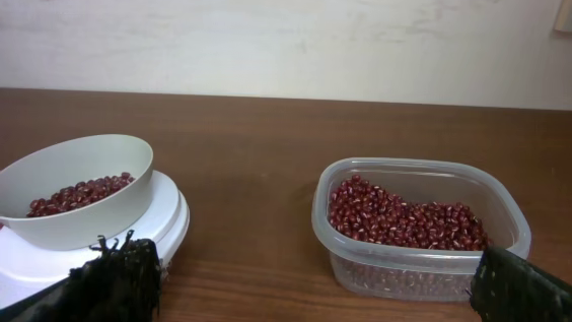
Operator: Along the gripper's forward direction, how far do the fingertips have left to the white scale at <34, 266> in centimeters? Leave out the unit.
Robot: 11.4
Operator: Along the gripper's forward direction, how far do the fingertips have left to the white bowl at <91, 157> in centimeters? Leave out the unit.
Robot: 21.5
Operator: Operator question: how far should I jog the arm left/right and up/down to center on the white scale at <34, 266> in centimeters? Leave out the unit. Use signs: + is left and up.
Robot: 22.1, -12.2
